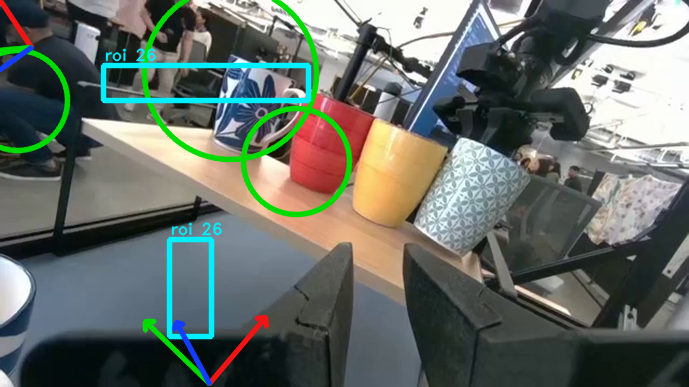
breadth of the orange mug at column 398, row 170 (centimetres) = 7.8
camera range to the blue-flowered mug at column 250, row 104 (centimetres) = 41.8
